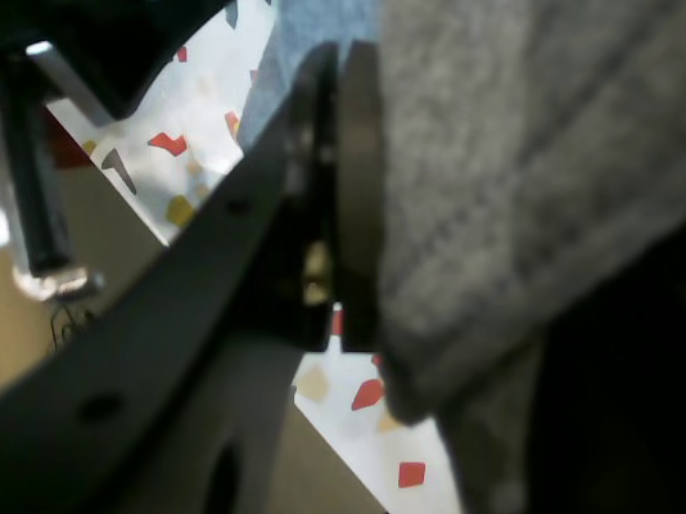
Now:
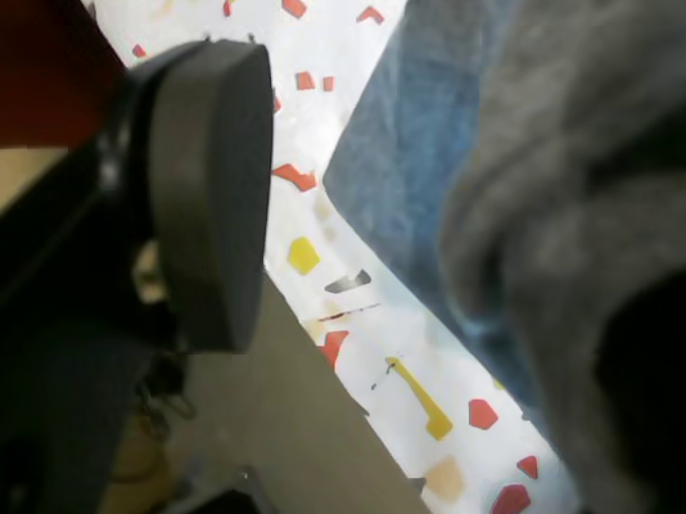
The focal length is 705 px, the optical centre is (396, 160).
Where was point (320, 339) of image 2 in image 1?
hidden
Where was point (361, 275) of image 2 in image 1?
hidden
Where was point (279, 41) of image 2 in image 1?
hidden
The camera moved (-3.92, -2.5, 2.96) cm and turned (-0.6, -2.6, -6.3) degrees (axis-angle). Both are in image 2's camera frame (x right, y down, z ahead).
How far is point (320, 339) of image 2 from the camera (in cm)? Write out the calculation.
Match in image 1: hidden, so can't triangulate
Depth ≈ 23.5 cm
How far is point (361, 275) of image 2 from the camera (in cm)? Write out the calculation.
Match in image 1: hidden, so can't triangulate
Depth ≈ 23.0 cm
